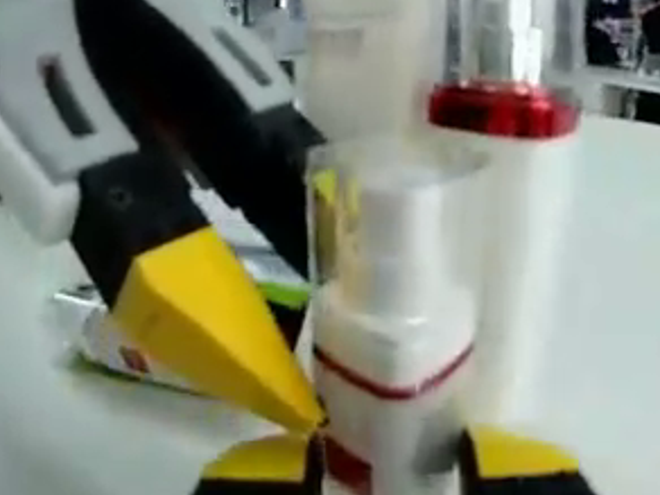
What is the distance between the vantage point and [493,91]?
10.8 cm

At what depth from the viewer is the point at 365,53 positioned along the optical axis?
136 millimetres

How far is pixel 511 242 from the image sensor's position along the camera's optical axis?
11.5cm

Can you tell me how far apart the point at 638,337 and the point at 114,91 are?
0.25 metres

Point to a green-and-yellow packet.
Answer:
(132, 355)

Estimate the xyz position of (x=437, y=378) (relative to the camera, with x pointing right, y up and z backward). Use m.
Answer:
(0.020, -0.025, -0.085)

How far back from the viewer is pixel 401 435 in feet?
0.30

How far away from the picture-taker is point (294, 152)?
122 millimetres

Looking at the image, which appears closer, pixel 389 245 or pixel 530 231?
pixel 389 245

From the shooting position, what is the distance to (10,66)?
0.08 meters

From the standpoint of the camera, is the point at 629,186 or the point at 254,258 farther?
the point at 629,186

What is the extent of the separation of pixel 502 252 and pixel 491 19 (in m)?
0.06

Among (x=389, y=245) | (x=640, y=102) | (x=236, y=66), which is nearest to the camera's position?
(x=389, y=245)

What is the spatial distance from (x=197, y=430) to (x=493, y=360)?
0.395 feet

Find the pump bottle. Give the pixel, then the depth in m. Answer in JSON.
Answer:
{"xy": [383, 326], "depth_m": 0.080}

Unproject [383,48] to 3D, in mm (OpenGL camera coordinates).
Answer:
(15, 60, -133)

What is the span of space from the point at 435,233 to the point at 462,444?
5.6 cm

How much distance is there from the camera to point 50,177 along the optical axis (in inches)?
3.16

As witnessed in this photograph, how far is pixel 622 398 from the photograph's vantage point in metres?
0.17
